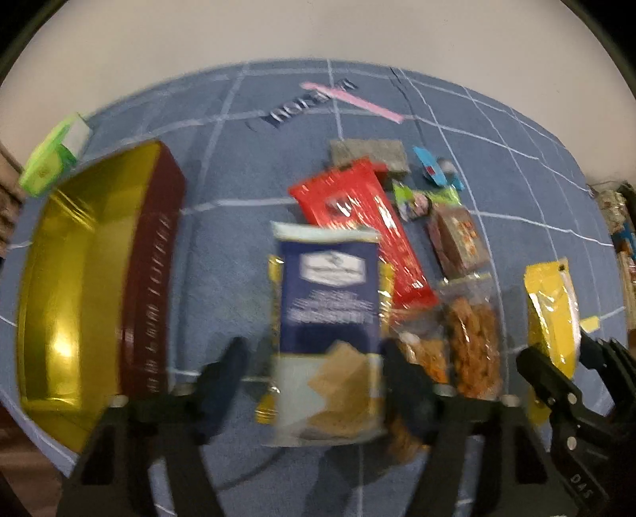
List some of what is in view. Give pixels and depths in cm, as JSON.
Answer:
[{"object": "cracker pack", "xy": [330, 314], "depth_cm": 11.5}, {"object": "red packet", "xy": [358, 215], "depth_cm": 14.8}]

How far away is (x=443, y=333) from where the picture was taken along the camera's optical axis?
139mm

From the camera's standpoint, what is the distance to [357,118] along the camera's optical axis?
8.53 inches

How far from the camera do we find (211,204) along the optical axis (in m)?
0.177

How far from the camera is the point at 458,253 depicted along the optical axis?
0.478ft

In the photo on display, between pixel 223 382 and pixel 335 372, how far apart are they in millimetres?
52

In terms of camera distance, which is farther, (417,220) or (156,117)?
(156,117)

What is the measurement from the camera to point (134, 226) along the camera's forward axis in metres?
0.115

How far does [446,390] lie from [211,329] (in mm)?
137

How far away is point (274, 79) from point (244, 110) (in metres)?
0.086

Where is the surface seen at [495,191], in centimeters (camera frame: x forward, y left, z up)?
(19.6, -19.3, 8.8)

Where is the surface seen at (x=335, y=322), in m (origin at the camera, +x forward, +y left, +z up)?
(0.114, -0.010, -0.023)

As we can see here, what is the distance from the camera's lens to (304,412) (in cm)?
10.2

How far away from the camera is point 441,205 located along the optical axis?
0.161 metres

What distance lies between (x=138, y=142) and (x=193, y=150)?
0.105 meters

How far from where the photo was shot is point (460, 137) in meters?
0.221
